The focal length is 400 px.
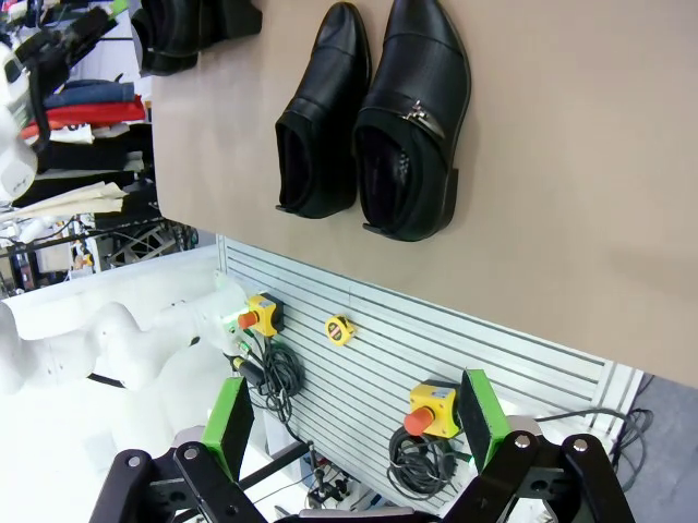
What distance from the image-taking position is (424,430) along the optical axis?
0.610 m

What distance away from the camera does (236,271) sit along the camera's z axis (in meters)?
1.058

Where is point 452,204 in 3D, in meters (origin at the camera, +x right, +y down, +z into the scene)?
(0.108, -0.068, 0.404)

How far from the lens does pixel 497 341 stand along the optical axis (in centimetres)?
56.6

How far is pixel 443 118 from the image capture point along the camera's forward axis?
0.344 metres

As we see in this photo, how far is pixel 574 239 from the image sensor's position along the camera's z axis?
0.332 m

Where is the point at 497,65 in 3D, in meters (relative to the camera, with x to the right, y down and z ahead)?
(0.146, -0.201, 0.336)

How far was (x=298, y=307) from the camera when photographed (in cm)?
89.6

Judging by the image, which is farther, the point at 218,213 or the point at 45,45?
the point at 218,213

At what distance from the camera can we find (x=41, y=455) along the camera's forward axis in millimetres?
1125

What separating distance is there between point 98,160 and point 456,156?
1760 mm

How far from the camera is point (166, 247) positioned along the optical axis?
3.660 meters

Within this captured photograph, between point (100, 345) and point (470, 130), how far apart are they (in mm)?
847

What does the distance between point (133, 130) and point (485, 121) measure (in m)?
1.818

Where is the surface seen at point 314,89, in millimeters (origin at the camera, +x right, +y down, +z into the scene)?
(-40, -204, 416)

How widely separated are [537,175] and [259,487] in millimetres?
1202

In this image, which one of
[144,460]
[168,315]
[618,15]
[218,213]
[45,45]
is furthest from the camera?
[168,315]

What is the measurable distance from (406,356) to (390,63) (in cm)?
51.0

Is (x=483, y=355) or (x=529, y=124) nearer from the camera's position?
(x=529, y=124)

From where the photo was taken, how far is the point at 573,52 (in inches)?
11.04

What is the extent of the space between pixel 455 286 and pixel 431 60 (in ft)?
0.806

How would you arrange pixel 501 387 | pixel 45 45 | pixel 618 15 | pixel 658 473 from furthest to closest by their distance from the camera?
pixel 658 473
pixel 501 387
pixel 45 45
pixel 618 15
